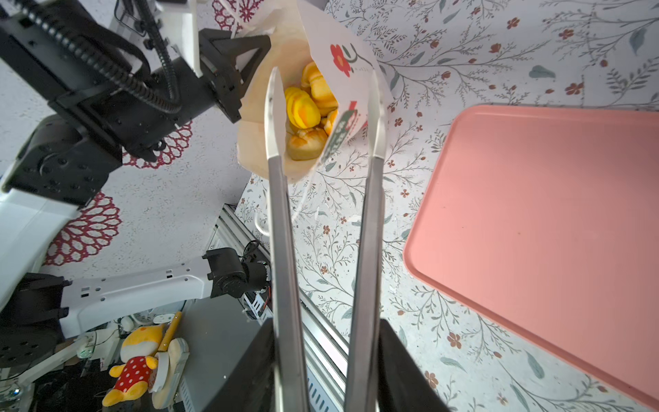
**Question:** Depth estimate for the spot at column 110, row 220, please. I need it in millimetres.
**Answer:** Looks like 585 mm.

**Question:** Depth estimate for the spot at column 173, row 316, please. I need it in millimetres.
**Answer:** Looks like 769 mm.

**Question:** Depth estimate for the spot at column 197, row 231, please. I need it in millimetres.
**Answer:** Looks like 750 mm.

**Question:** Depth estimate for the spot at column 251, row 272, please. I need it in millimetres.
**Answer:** Looks like 519 mm.

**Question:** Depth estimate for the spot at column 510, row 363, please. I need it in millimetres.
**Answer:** Looks like 282 mm.

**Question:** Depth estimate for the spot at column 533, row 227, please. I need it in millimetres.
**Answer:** Looks like 294 mm.

